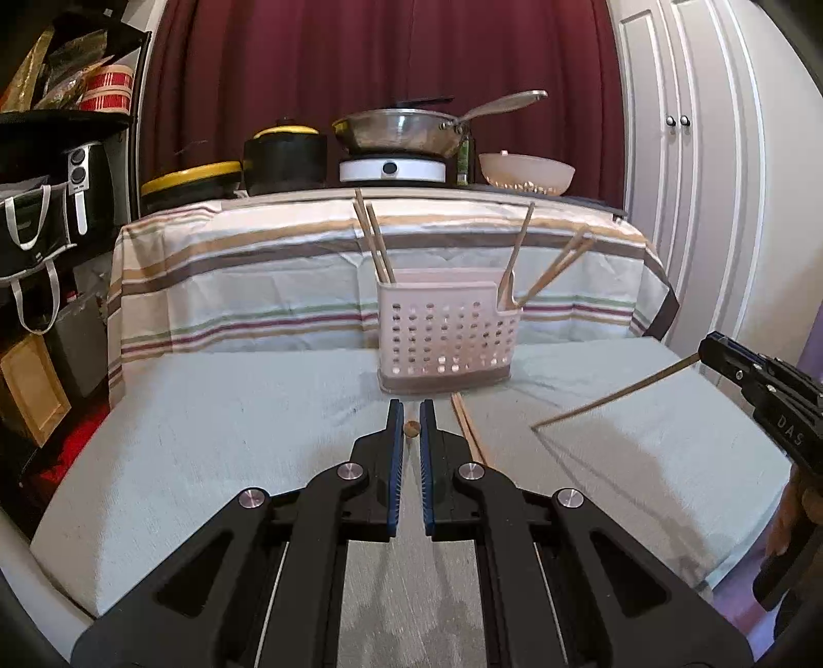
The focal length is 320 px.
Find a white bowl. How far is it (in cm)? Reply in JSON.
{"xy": [504, 170], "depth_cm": 60.6}
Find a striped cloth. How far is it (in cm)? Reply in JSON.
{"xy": [255, 272], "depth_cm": 53.4}
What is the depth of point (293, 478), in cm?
27.2
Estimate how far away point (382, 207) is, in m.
0.54
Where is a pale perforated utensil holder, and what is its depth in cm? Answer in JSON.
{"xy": [447, 337], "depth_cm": 38.5}
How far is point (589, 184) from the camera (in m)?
0.87
